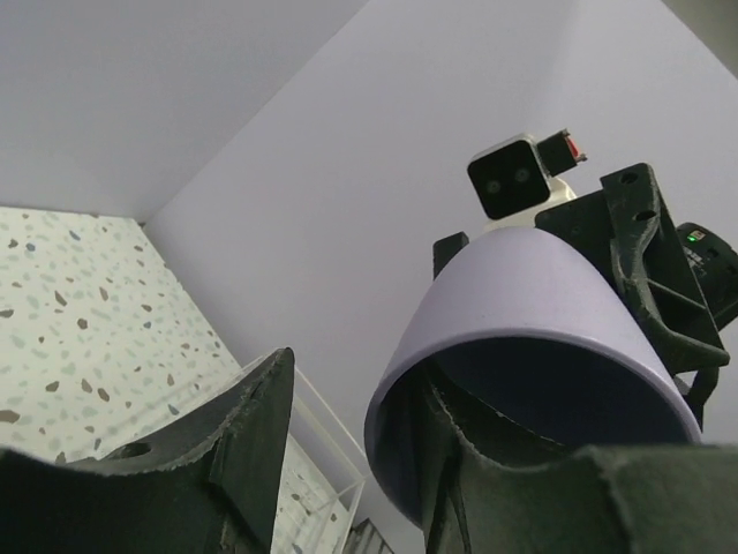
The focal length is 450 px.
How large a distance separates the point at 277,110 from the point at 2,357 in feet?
1.925

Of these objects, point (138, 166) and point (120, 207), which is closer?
point (138, 166)

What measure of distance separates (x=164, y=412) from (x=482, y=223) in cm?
57.3

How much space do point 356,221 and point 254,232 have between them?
0.208m

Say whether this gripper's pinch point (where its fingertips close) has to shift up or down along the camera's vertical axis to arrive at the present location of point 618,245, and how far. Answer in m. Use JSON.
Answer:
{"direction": "up", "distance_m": 0.039}

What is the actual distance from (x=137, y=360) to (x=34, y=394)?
0.522 feet

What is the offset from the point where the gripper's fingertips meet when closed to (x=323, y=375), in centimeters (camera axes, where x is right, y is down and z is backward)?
(-9.2, 15.4, -69.9)

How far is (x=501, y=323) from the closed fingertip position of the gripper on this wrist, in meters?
0.062

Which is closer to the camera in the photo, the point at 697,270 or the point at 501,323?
the point at 501,323

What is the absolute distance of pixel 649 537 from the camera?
0.098ft

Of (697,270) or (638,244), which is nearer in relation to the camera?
(638,244)

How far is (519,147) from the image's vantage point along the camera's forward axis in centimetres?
26.7

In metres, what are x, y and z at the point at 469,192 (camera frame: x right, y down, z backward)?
(0.159, -0.151, -0.767)

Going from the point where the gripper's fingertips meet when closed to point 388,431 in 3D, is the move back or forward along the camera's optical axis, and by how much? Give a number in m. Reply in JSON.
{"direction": "back", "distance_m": 0.021}

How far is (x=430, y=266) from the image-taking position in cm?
79.1

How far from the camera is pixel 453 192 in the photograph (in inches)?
30.47

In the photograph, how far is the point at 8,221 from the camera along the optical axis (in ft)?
2.060

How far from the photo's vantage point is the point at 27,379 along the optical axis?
0.503 meters

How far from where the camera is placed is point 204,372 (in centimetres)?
75.9

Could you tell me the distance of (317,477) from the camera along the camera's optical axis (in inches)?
32.17

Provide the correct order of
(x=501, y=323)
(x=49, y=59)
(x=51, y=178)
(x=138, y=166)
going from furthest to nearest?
(x=138, y=166) → (x=51, y=178) → (x=49, y=59) → (x=501, y=323)

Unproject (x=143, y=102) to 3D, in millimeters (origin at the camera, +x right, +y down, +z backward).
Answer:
(-342, -262, -653)

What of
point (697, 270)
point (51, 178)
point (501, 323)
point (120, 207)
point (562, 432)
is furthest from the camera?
point (120, 207)

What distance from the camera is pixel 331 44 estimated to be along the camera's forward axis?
816mm

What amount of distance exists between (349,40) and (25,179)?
0.563 m

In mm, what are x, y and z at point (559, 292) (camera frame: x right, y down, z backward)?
(46, 3, -113)

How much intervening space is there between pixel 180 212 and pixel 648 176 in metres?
0.880
